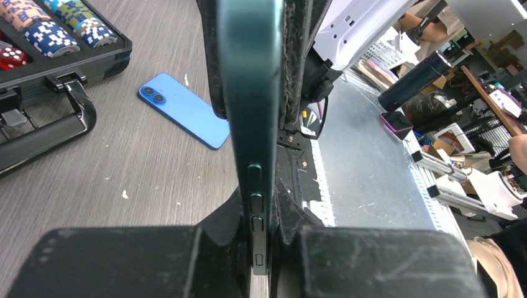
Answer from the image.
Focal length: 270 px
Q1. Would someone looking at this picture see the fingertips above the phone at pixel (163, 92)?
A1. no

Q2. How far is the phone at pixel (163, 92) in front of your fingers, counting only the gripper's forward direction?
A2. about 25.2 centimeters

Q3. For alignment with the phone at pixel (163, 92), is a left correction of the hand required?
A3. yes

